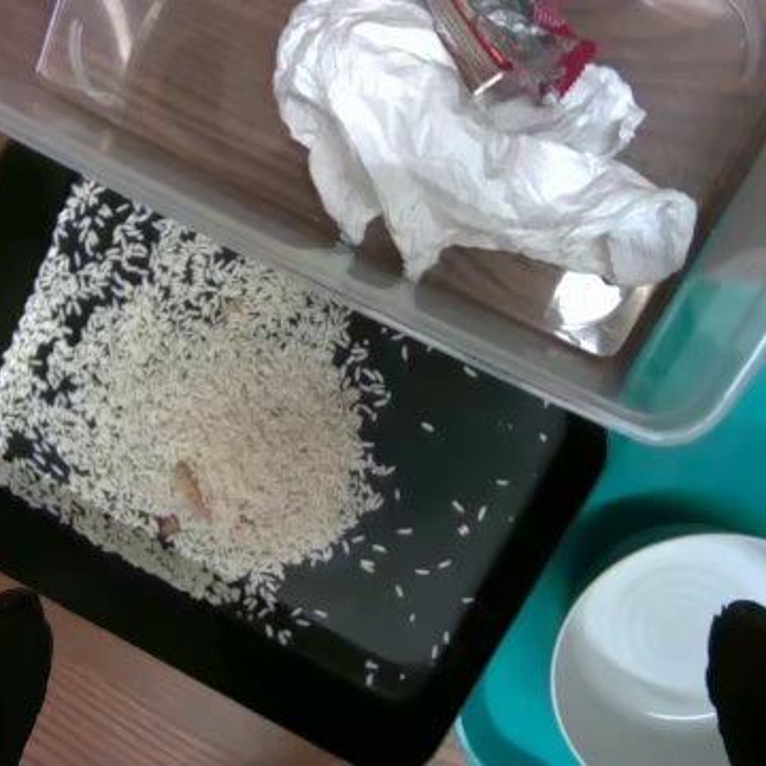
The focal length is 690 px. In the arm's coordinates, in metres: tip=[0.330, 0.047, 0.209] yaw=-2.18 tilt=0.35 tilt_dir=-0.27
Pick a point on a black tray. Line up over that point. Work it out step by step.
Black tray: at (377, 722)
Where the gripper would land: (442, 402)
Gap right in the image: about -0.027 m
Gap up in the image: about -0.152 m
Image right, in the arm's axes = (cos(yaw), sin(yaw)) = (cos(-2.18), sin(-2.18)) = (-0.572, -0.820)
Image up, in the arm's axes = (-sin(yaw), cos(yaw)) = (0.820, -0.572)
Move = gap right * image right + gap up * image up = -0.027 * (-0.572, -0.820) + (-0.152) * (0.820, -0.572) = (-0.109, 0.109) m
Target = tip + move = (0.330, 0.047) + (-0.109, 0.109) = (0.221, 0.156) m
Length of the move = sqrt((-0.109)^2 + 0.109^2) = 0.154 m
Lined up before moving (within 0.02 m)? 0.154 >= 0.02, so no
